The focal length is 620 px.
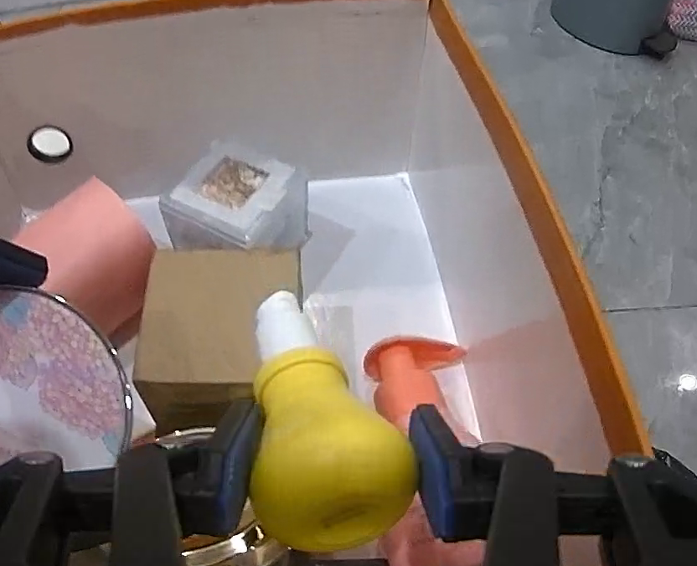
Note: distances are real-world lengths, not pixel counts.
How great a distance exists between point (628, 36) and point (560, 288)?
1.139 metres

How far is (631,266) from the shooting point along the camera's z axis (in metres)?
0.798

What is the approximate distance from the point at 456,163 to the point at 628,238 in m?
0.689

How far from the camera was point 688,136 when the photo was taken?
96.3 centimetres

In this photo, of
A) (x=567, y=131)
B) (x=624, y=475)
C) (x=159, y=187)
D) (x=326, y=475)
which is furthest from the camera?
(x=567, y=131)

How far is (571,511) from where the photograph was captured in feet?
0.280

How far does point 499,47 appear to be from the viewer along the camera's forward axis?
108.0 cm

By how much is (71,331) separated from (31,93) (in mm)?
136

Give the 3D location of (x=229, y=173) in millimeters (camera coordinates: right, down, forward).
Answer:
(-48, -45, 251)

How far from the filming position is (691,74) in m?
1.077

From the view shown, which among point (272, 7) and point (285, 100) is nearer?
point (272, 7)

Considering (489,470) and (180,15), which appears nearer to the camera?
(489,470)

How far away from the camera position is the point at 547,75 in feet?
3.400

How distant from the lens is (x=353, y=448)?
0.362 ft

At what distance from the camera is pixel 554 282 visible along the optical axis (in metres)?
0.161

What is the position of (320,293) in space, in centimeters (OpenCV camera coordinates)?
(-1.2, 0.4, 26.7)

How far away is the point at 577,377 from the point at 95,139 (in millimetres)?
223

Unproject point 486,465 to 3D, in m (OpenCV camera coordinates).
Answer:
(0.023, 0.030, 0.098)

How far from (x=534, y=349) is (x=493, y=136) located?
6.9cm

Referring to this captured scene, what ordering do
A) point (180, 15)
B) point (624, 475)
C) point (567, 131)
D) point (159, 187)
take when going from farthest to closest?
point (567, 131) > point (159, 187) > point (180, 15) > point (624, 475)

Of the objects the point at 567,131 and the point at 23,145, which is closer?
the point at 23,145

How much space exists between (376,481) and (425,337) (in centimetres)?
15.2

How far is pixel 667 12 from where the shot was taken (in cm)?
104.6
